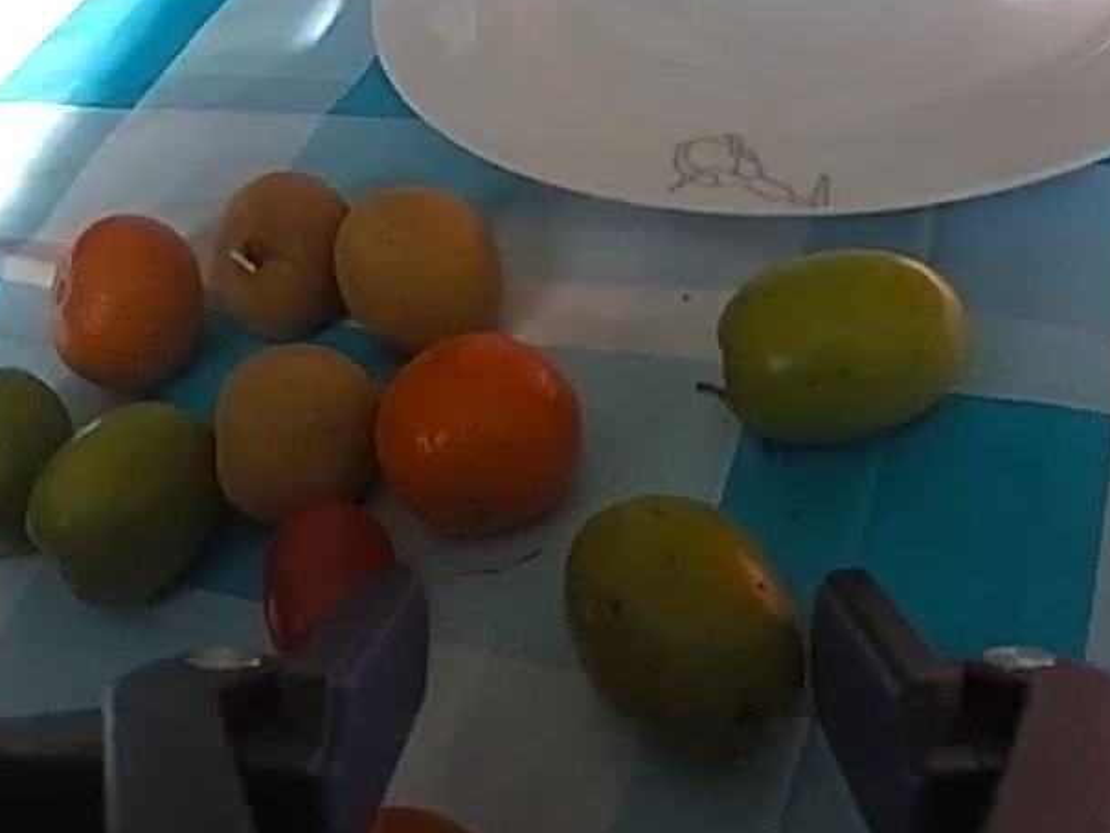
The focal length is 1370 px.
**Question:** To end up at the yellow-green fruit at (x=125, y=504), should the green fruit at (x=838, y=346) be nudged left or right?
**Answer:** left

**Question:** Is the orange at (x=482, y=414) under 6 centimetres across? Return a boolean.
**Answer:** True

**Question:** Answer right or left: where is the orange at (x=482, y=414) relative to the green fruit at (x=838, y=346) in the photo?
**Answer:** left

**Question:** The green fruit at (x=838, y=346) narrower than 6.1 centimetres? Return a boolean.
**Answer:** True

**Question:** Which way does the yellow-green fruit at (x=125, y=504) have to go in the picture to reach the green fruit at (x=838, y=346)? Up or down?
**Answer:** up

